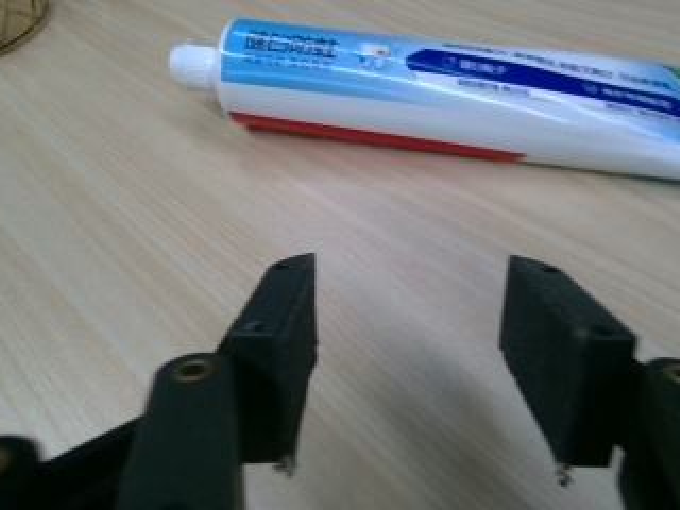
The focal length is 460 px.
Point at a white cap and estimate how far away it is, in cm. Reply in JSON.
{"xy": [194, 64], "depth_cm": 17.1}
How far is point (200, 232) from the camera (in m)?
0.162
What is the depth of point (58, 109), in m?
0.205
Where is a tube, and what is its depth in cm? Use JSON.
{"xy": [545, 107], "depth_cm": 14.9}
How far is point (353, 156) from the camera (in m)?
0.175
